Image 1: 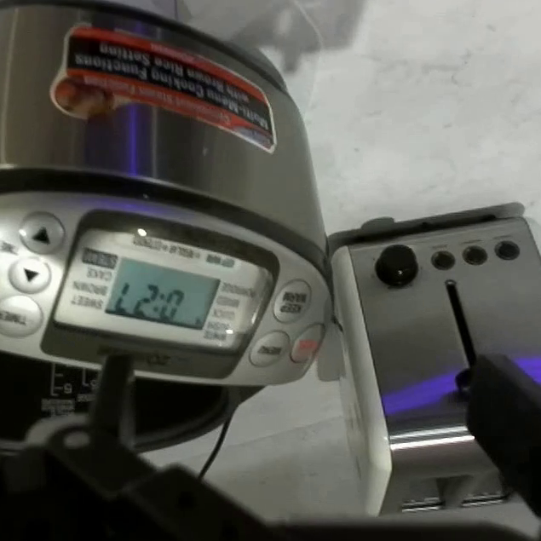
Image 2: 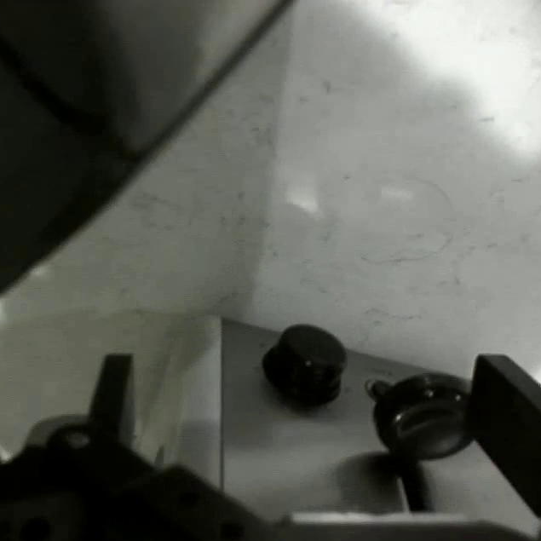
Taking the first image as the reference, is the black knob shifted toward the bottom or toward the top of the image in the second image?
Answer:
toward the bottom
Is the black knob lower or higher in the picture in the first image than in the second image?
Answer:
higher
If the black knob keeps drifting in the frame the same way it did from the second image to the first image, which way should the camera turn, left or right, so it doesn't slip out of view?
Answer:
right
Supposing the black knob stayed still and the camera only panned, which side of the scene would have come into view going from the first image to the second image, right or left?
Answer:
right
